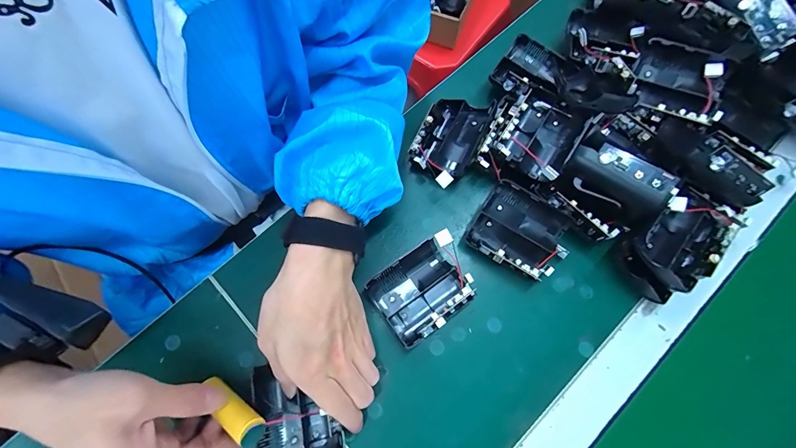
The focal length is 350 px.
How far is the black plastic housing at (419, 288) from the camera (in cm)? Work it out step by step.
Edge pixels: (367, 298), (453, 238)
Physical span ~ 9.4 cm
Apparent span = sqrt((453 - 367)**2 + (298 - 238)**2) = 105 px
Distance = focal length * physical span / apparent span = 350 * 9.4 / 105 = 31.3 cm
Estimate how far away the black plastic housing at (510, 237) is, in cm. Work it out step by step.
Edge pixels: (480, 207), (564, 258)
Physical span ~ 9.1 cm
Apparent span = sqrt((564 - 480)**2 + (258 - 207)**2) = 98 px
Distance = focal length * physical span / apparent span = 350 * 9.1 / 98 = 32.5 cm
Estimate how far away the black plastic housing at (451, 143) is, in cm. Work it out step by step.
Edge pixels: (484, 108), (442, 188)
Physical span ~ 9.2 cm
Apparent span = sqrt((484 - 442)**2 + (188 - 108)**2) = 90 px
Distance = focal length * physical span / apparent span = 350 * 9.2 / 90 = 35.8 cm
